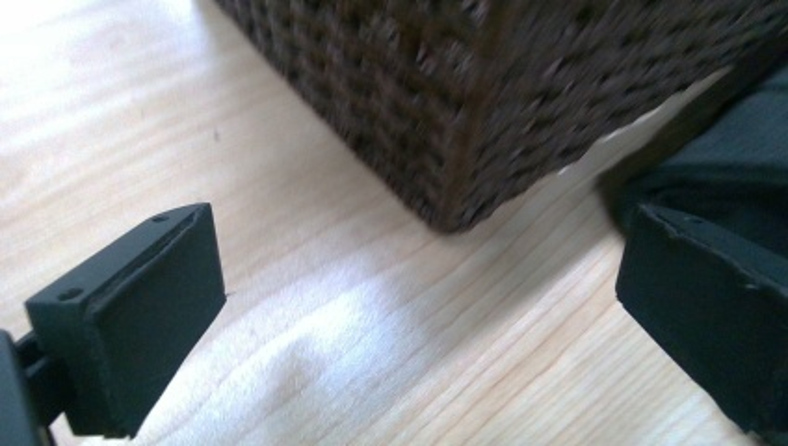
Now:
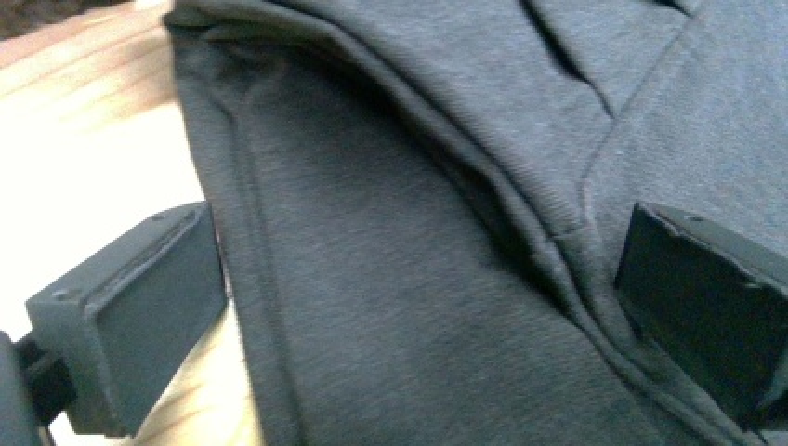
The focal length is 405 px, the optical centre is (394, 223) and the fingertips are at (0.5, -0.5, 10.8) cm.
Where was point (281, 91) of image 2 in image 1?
[695, 217]
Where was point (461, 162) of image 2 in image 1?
out of view
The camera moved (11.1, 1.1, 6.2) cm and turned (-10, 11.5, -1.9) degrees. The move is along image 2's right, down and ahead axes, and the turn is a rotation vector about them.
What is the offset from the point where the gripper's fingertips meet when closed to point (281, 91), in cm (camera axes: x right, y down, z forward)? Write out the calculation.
Match in image 1: (695, 217)
Lens distortion: small
With the camera's turn undone = (695, 217) rotated by (10, -11.5, 1.9) degrees = (588, 158)
Shift in x = 588 − 281 = 307 px
Pixels from centre = 588 − 394 = 194 px
Depth = (focal length × move right − pixels from centre × move ahead) / shift = (405 × 11.1 − 194 × 6.2) / 307 = (4495.5 − 1202.8) / 307 = 3292.7 / 307 = 10.7 cm
Right of the camera = (x − centre x) × depth / focal length = (281 − 394) × 10.7 / 405 = -3.0 cm
Down from the camera = (y − centre y) × depth / focal length = (91 − 223) × 10.7 / 405 = -3.5 cm
From the fingertips = (right, down, depth) − fingertips = (-3.0, -3.5, 10.7) − (0.5, -0.5, 10.8) = (-3.5, -3.0, -0.1) cm
Would the fingertips close on that exact spot? no
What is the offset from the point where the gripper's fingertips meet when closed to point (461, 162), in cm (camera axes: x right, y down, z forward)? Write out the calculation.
Match in image 1: out of view, so can't triangulate
Estimated depth ≈ 9.9 cm
Right of the camera = (x − centre x) × depth / focal length = (461 − 394) × 9.9 / 405 = 1.6 cm
Down from the camera = (y − centre y) × depth / focal length = (162 − 223) × 9.9 / 405 = -1.5 cm
From the fingertips = (right, down, depth) − fingertips = (1.6, -1.5, 9.9) − (0.5, -0.5, 10.8) = (1.1, -1.0, -0.9) cm
Would the fingertips close on that exact spot? maybe
